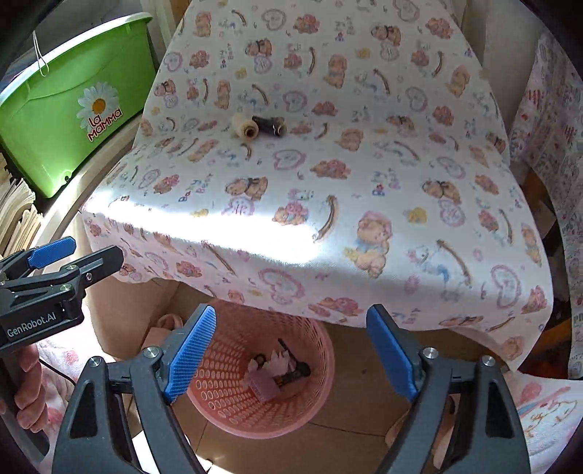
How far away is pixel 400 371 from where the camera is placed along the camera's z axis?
67mm

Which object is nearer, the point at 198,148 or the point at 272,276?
the point at 272,276

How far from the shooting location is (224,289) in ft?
0.843

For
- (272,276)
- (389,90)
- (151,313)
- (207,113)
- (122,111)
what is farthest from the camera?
(151,313)

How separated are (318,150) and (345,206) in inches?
3.17

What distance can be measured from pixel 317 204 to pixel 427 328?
0.130 metres

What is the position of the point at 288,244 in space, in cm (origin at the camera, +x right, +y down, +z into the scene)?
(-0.2, -0.1, 14.4)

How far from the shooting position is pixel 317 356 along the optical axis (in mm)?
382

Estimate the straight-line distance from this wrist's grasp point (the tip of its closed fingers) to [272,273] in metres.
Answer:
0.030

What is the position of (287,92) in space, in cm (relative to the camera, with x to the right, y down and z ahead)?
(-0.5, -20.8, 25.4)

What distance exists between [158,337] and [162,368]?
1.755ft

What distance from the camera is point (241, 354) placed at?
18.69 inches

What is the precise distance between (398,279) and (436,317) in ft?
0.162

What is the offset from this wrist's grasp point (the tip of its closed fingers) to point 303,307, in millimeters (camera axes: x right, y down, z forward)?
(8, 12, 40)

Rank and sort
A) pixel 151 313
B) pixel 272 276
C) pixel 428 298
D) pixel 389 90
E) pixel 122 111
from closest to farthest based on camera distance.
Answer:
pixel 428 298 → pixel 272 276 → pixel 389 90 → pixel 122 111 → pixel 151 313

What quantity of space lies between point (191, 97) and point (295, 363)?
57.0cm

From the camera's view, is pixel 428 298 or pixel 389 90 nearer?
pixel 428 298

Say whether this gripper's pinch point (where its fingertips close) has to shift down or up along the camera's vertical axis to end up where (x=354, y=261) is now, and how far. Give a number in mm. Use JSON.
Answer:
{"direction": "up", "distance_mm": 27}

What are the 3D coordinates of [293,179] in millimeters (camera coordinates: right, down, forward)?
(2, -54, 179)

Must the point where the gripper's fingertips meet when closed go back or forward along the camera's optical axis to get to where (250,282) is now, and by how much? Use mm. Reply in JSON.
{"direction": "forward", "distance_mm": 40}

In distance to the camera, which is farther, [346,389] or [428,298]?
[346,389]

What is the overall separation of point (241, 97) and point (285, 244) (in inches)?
10.13

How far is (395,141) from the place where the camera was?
20.3cm

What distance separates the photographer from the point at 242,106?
0.275 metres

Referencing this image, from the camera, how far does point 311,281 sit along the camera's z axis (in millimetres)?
140

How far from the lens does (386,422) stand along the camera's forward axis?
357 mm

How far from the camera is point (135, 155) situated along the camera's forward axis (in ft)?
0.901
